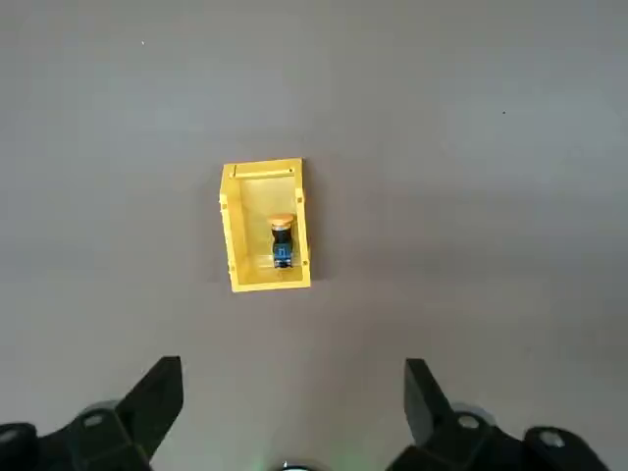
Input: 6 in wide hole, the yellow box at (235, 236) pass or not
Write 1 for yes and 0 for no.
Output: 1
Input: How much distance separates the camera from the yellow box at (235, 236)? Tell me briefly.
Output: The z-distance from the camera to the yellow box at (235, 236) is 55.6 cm.
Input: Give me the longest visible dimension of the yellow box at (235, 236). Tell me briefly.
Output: The true length of the yellow box at (235, 236), not its pixel size, is 18.7 cm.
